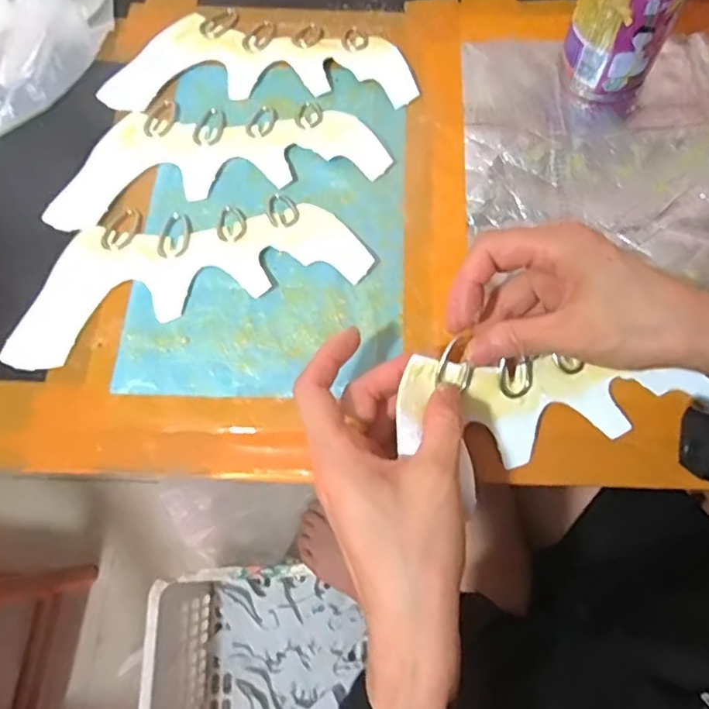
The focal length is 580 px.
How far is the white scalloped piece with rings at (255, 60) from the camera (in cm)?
43.4
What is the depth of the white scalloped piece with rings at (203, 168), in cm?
40.9
